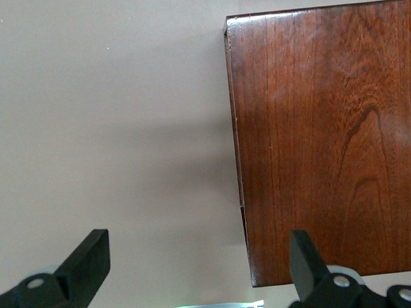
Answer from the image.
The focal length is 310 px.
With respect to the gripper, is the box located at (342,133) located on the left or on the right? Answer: right
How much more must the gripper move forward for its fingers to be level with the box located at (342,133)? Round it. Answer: about 20cm
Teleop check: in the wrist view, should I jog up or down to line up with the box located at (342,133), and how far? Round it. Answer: up 3cm
